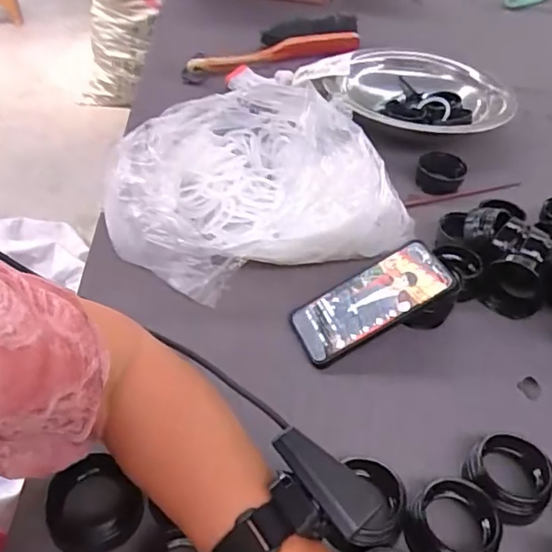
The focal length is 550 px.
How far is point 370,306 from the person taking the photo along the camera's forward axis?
544 millimetres

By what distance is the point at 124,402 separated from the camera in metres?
0.343

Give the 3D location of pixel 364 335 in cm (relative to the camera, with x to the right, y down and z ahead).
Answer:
(8.5, 5.7, 52.9)

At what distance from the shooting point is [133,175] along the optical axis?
0.641 m

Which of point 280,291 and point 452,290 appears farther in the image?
point 280,291

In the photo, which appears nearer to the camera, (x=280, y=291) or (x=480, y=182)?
(x=280, y=291)

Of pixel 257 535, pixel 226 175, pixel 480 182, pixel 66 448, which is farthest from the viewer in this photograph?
pixel 480 182

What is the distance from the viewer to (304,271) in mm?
616

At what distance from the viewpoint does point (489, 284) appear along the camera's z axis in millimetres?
612

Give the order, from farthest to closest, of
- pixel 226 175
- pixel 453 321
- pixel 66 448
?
1. pixel 226 175
2. pixel 453 321
3. pixel 66 448

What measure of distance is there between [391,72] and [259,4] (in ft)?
2.725

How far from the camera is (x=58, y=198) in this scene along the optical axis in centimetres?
200.9

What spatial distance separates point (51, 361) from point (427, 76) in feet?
2.920

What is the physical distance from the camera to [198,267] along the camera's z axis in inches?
23.55

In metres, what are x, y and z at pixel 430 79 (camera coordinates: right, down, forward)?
(0.278, -0.352, 0.996)

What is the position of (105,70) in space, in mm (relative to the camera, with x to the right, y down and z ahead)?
(-739, -889, 2403)

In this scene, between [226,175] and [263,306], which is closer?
[263,306]

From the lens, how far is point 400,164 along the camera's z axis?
813 millimetres

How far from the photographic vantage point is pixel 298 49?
3.723 ft

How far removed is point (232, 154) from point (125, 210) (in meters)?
0.158

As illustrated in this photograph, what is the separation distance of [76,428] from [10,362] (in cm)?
7.8

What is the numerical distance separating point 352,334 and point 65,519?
28.6 centimetres

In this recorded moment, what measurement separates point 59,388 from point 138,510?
15.3 cm
